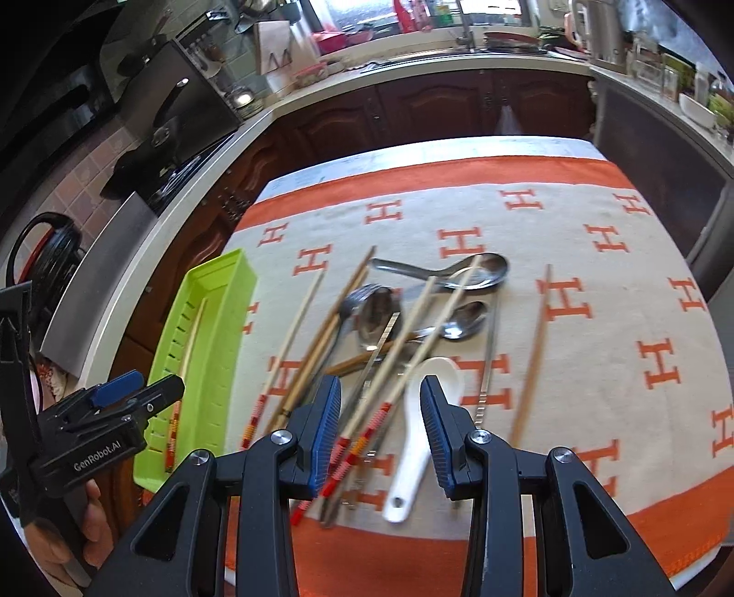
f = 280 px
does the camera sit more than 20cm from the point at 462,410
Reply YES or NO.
NO
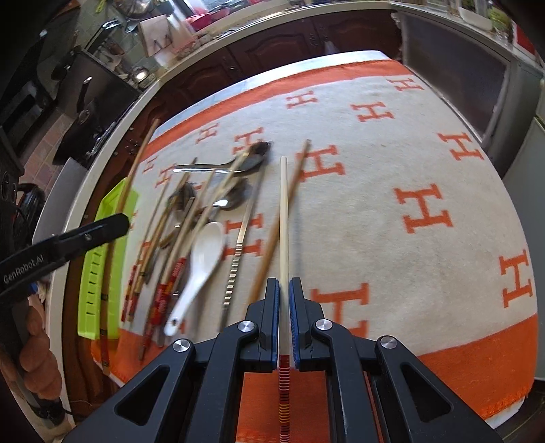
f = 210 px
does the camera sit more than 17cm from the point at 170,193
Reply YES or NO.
YES
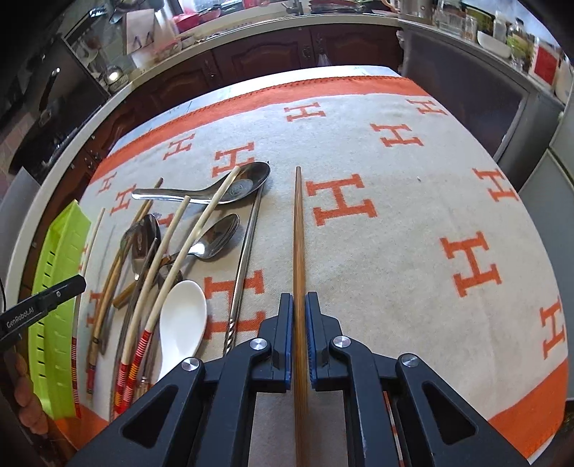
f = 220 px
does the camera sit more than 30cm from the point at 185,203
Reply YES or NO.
NO
